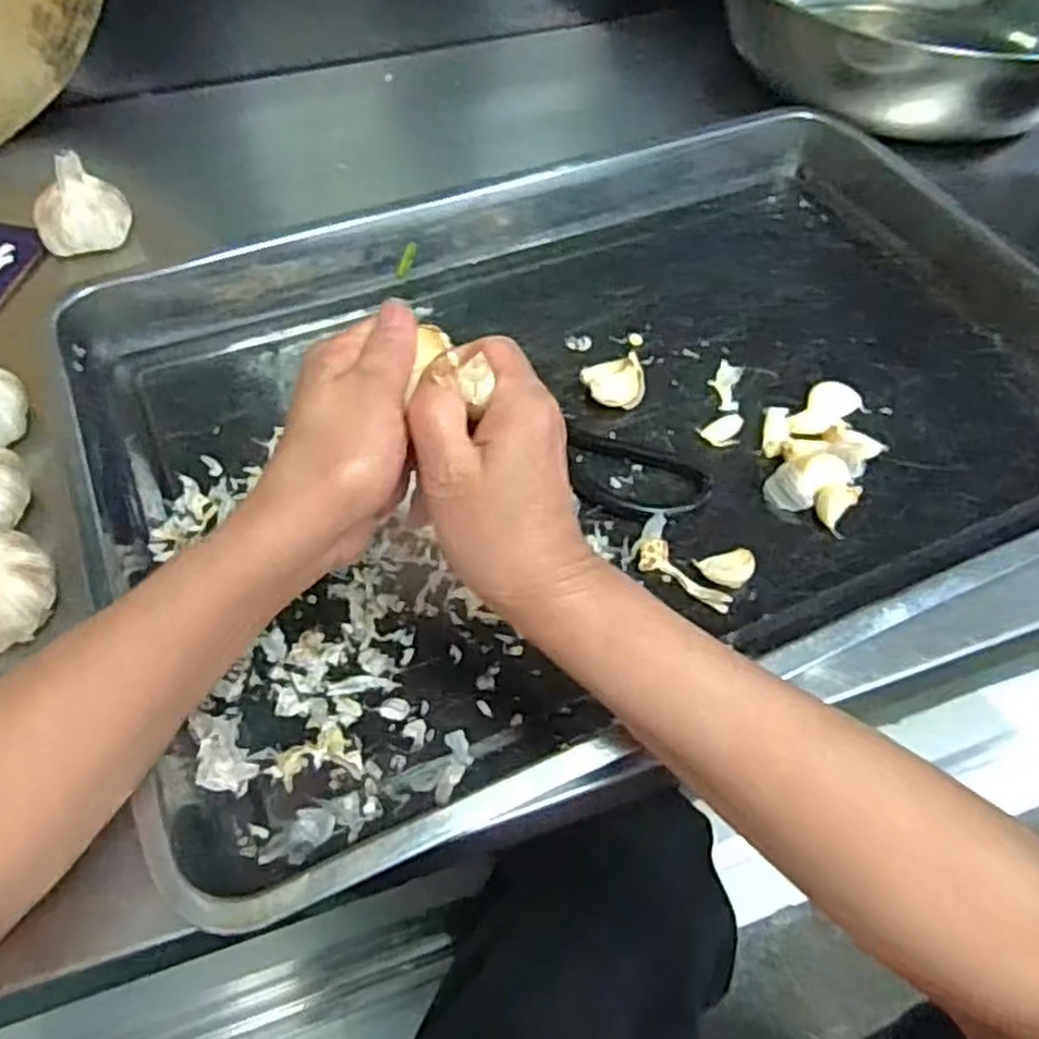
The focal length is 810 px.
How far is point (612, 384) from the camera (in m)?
0.478
